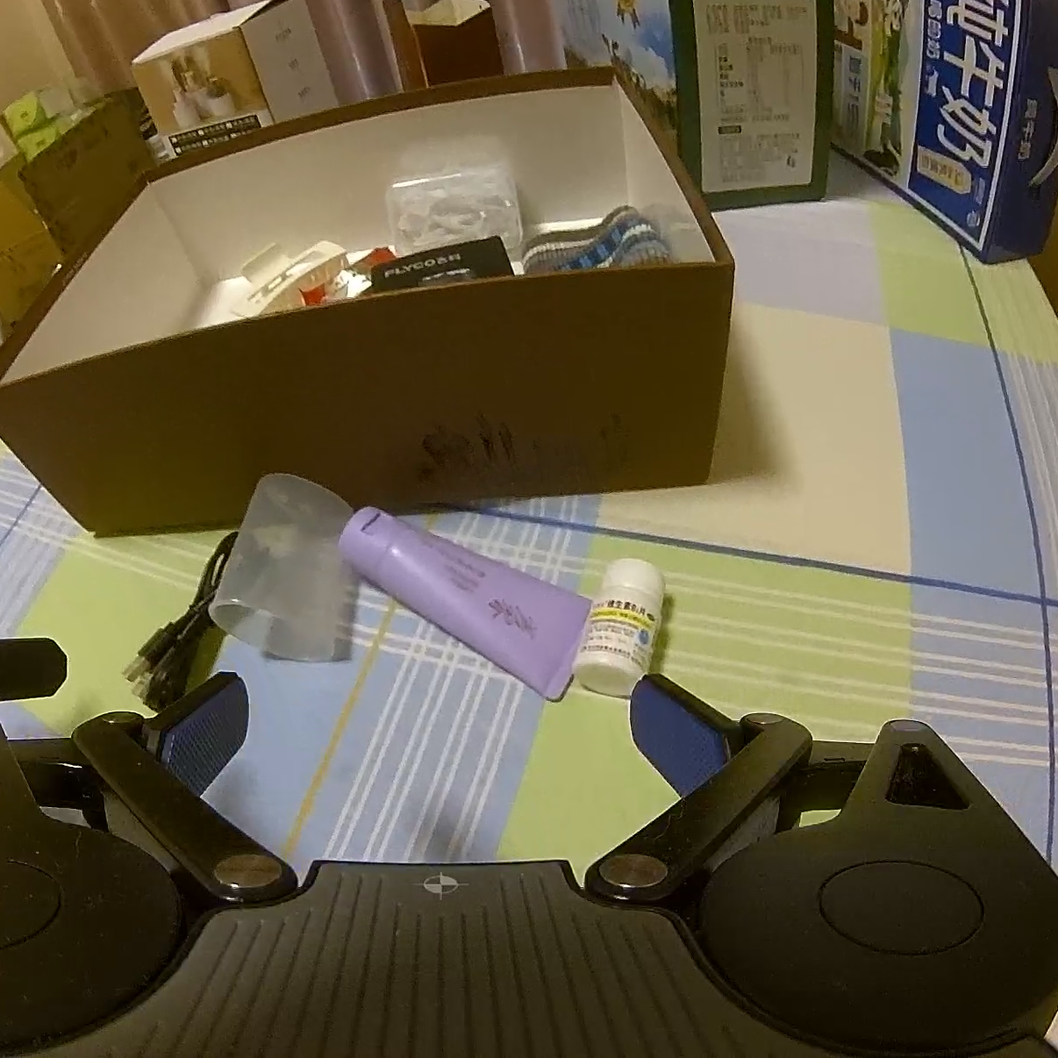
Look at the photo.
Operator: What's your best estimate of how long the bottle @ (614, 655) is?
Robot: 5.2 cm.
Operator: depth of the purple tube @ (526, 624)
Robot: 25.2 cm.
